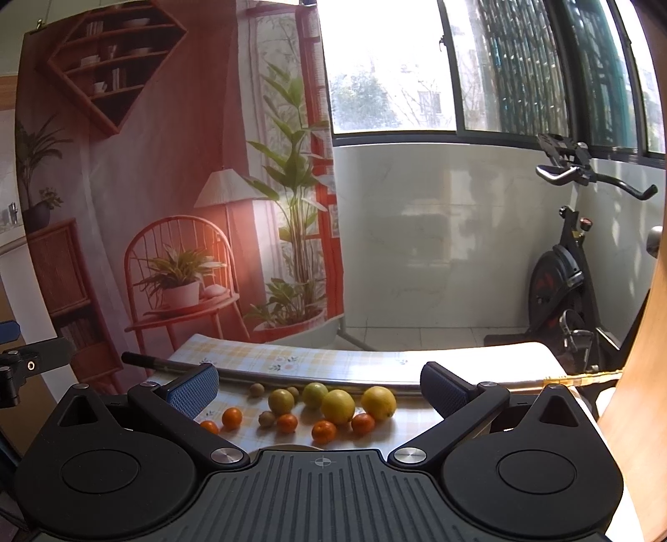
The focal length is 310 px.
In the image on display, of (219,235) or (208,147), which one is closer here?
(208,147)

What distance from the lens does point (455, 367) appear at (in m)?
0.593

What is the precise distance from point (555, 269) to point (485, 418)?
1.366 meters

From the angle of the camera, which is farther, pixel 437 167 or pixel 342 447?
pixel 437 167

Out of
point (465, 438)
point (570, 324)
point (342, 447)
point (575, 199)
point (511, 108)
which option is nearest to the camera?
point (465, 438)

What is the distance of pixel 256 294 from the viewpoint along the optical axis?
48.23 inches

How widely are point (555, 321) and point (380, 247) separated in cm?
91.9

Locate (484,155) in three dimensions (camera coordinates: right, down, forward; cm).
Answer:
(78.7, -65.0, 123.7)

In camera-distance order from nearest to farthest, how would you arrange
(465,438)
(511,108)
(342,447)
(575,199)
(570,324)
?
1. (465,438)
2. (342,447)
3. (570,324)
4. (575,199)
5. (511,108)

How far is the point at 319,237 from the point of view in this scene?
1.303 meters

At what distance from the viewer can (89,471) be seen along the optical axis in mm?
42

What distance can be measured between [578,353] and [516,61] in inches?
60.35

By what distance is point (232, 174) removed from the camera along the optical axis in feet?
3.371

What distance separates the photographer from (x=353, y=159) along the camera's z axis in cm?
139.7

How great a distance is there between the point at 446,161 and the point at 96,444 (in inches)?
61.13

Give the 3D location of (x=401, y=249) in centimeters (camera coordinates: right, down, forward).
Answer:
(40.9, -21.1, 151.9)

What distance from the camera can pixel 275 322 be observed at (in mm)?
1306

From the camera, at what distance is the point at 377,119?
142.4 cm

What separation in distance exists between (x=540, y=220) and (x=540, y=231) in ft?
0.196

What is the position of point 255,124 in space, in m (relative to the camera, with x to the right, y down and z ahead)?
(-0.237, -0.612, 1.015)

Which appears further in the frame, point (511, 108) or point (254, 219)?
point (511, 108)

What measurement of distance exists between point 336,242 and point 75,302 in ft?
3.560

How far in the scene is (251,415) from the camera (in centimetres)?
52.8
